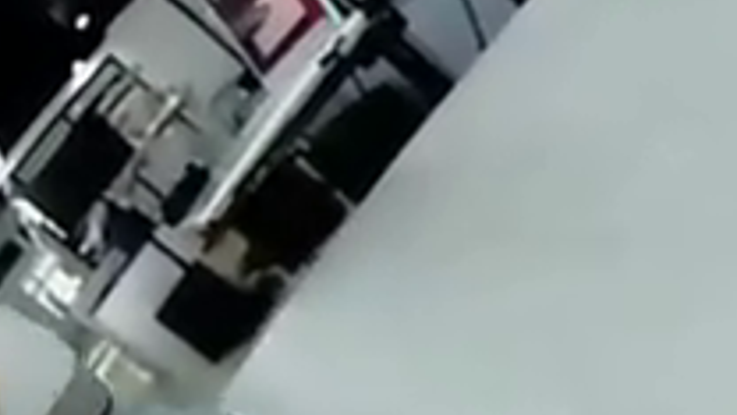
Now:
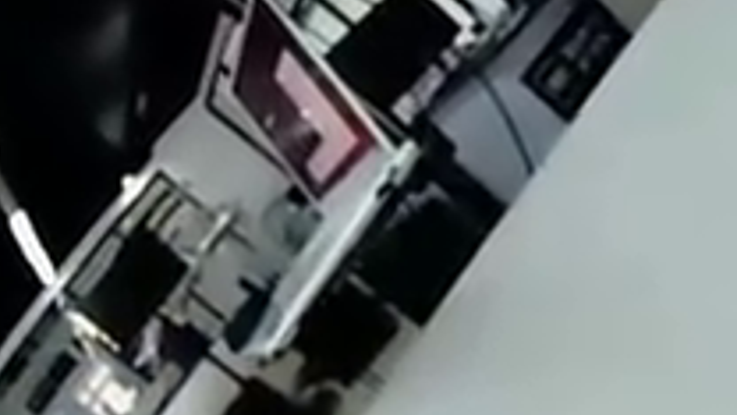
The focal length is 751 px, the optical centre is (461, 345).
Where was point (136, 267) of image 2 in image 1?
[82, 152]
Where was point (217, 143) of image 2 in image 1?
[170, 26]
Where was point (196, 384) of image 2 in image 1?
[139, 269]
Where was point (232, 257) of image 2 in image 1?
[178, 140]
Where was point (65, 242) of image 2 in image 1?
[13, 129]
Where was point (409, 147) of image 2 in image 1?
[357, 17]
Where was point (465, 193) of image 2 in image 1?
[413, 70]
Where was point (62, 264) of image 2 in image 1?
[9, 150]
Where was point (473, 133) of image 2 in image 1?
[428, 14]
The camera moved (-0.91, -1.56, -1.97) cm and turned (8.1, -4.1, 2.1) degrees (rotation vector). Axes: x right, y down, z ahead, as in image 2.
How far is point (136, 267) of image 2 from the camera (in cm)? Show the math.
In image 1: (82, 152)
Lens distortion: too large to triangulate
Depth ≈ 357.3 cm
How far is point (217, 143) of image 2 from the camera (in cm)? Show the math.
In image 1: (170, 26)
Lens distortion: too large to triangulate
Depth ≈ 488.9 cm
